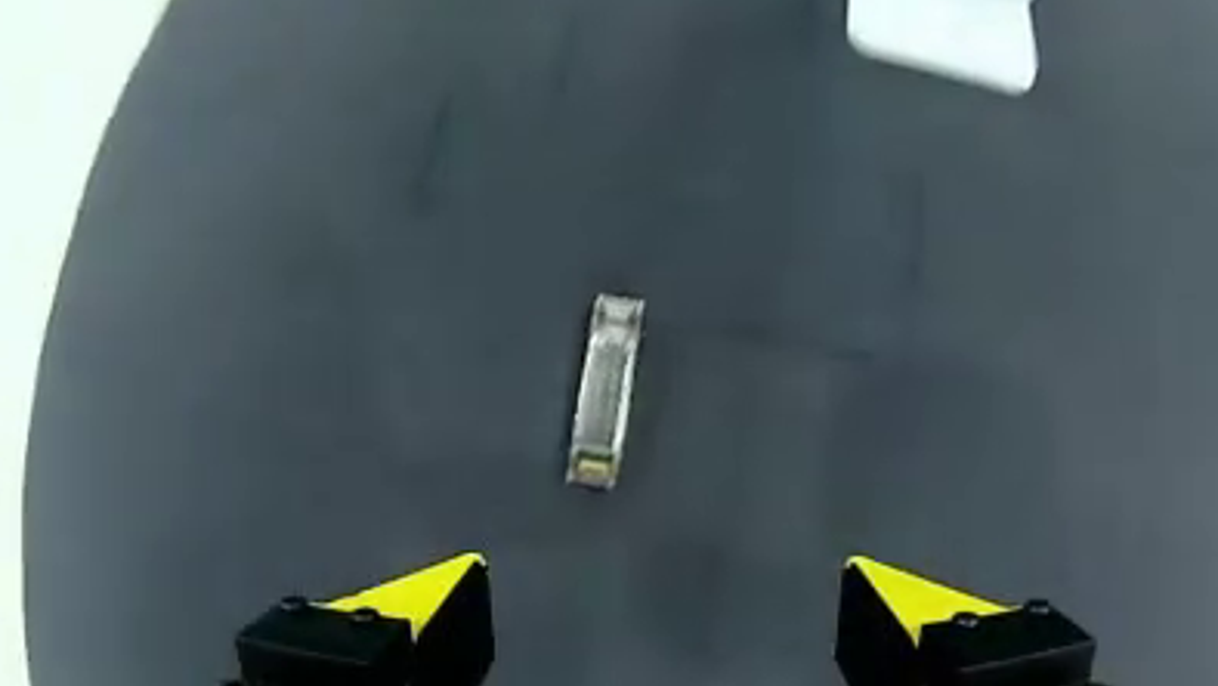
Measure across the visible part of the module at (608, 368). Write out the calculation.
Actual size: about 5.9 cm
Opposite edges: (589, 485), (621, 293)
Apparent size = sqrt((621 - 589)^2 + (485 - 293)^2) = 195 px
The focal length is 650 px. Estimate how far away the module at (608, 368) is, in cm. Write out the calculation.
Distance = focal length * actual size / apparent size = 650 * 5.9 / 195 = 19.7 cm
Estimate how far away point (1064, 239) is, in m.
0.216
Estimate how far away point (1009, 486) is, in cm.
19.9
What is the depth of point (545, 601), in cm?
18.7
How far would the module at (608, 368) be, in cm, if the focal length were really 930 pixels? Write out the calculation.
Distance = focal length * actual size / apparent size = 930 * 5.9 / 195 = 28.1 cm
